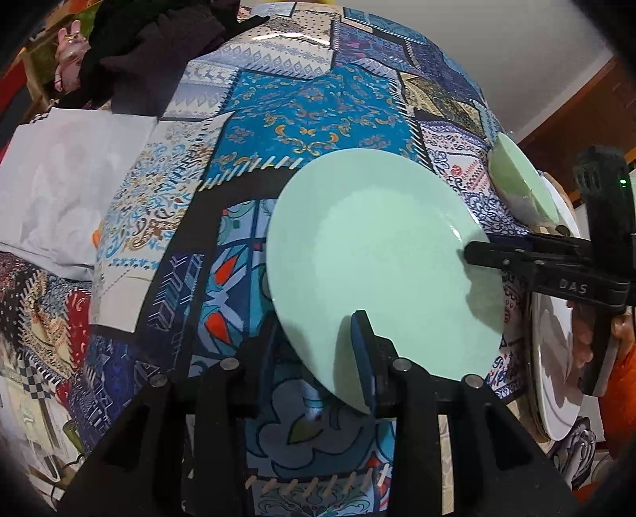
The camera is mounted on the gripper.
Which is farther out, the spot at x=190, y=227 or the spot at x=393, y=391? the spot at x=190, y=227
does the spot at x=148, y=347 sit closer to the lens than the spot at x=266, y=63 does
True or false? true
I want to know how far the spot at x=515, y=262 is from the camera. approximately 5.1in
